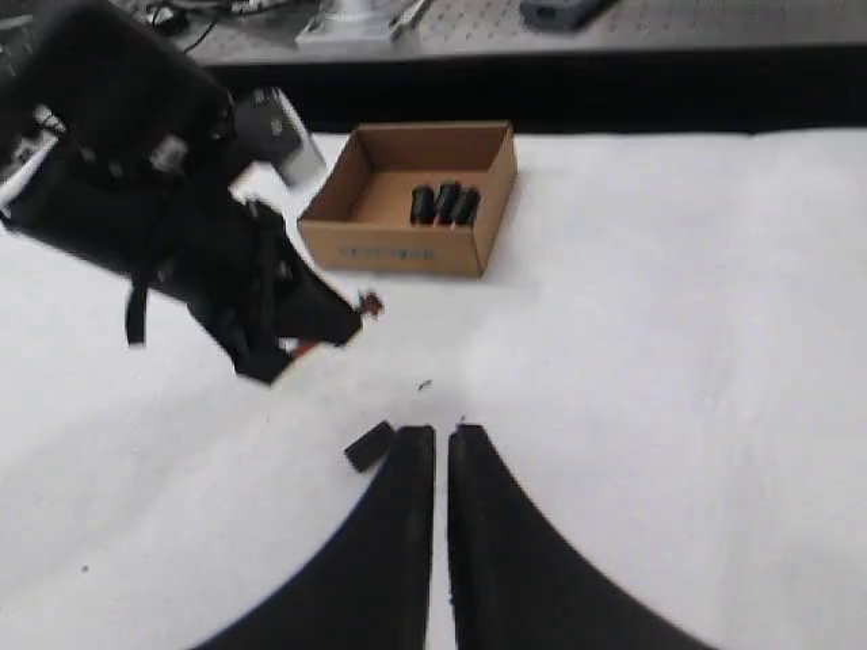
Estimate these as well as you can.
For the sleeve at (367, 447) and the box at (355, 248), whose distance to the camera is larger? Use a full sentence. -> Of the pair the sleeve at (367, 447) and the box at (355, 248), the one farther out is the box.
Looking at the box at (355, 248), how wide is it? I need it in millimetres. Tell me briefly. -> Edge to edge, the box at (355, 248) spans 164 mm.
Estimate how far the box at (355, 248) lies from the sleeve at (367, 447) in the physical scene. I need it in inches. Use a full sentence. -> The straight-line distance between the sleeve at (367, 447) and the box at (355, 248) is 6.8 in.
